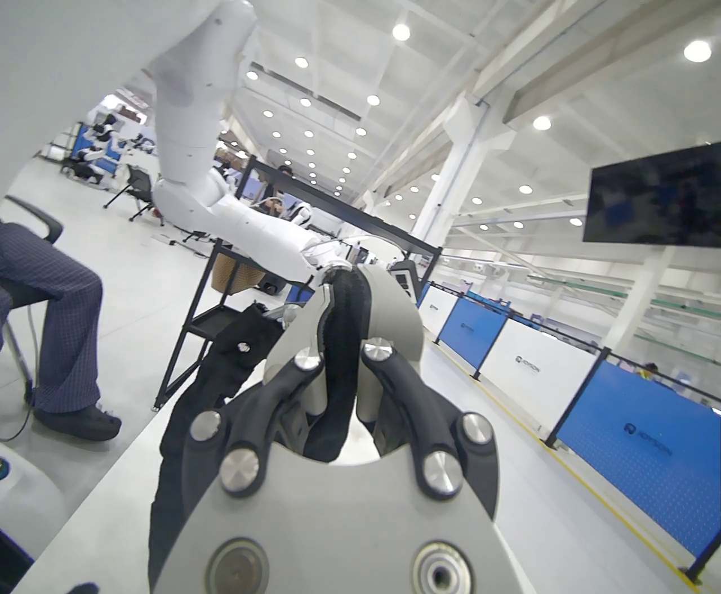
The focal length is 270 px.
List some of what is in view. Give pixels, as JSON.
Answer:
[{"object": "black sleeved cable", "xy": [338, 359]}]

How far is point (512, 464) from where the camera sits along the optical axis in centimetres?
208.9

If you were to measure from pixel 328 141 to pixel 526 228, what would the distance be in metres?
5.16

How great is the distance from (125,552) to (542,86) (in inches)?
218.55

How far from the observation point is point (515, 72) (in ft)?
12.57

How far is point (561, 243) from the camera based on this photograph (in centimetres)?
553.5

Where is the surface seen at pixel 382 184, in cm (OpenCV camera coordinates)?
(79.5, -267.1, 706.4)

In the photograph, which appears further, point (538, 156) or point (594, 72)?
point (538, 156)

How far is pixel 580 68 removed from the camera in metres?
3.07

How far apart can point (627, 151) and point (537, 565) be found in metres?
5.35

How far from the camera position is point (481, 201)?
633.4cm

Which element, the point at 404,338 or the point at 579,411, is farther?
the point at 579,411

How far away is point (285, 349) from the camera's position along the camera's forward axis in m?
0.10

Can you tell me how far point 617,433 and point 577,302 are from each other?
10.803 ft

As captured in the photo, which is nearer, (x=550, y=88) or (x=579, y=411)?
(x=579, y=411)

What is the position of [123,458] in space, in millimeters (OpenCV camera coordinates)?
(-260, 195, 290)

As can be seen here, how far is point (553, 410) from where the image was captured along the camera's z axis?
2.98 m

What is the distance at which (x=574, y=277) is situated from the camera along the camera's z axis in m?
5.28
